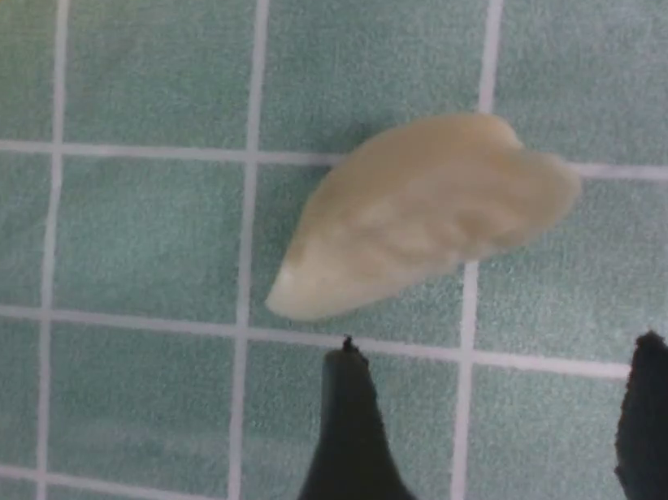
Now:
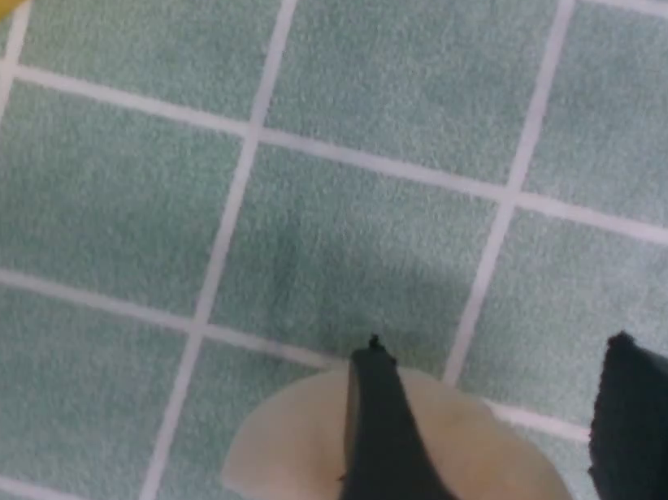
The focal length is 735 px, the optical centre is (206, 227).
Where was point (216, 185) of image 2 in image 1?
[243, 31]
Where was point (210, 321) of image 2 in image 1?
[260, 148]
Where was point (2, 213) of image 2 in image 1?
[82, 99]
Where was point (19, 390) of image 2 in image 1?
[123, 236]
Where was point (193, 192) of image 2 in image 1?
[225, 42]
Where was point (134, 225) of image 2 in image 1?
[184, 81]
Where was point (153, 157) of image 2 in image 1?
[187, 21]
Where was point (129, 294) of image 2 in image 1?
[191, 138]
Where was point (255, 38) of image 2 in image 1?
out of view
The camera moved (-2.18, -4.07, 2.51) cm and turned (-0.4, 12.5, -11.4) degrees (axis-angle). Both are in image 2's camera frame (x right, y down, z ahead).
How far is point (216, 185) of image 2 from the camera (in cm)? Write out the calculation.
Same point in image 1: (243, 31)
Lens distortion: small
With the camera's turn undone = (243, 31) rotated by (0.4, -12.5, 11.4) degrees = (122, 19)
Disparity in y = 19 - 185 = -166 px
Pixels from centre = 19 - 227 = -208 px
Depth = (focal length * move down - pixels from centre * move ahead) / disparity = (735 * (-4.07) - (-208) * 2.51) / (-166) = (-2991.45 - (-522.08)) / (-166) = -2469.37 / (-166) = 14.9 cm
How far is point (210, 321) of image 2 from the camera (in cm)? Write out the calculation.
Same point in image 1: (260, 148)
Lens distortion: small
With the camera's turn undone = (260, 148) rotated by (0.4, -12.5, 11.4) degrees = (115, 139)
Disparity in y = 139 - 321 = -182 px
Pixels from centre = 139 - 227 = -88 px
Depth = (focal length * move down - pixels from centre * move ahead) / disparity = (735 * (-4.07) - (-88) * 2.51) / (-182) = (-2991.45 - (-220.88)) / (-182) = -2770.57 / (-182) = 15.2 cm
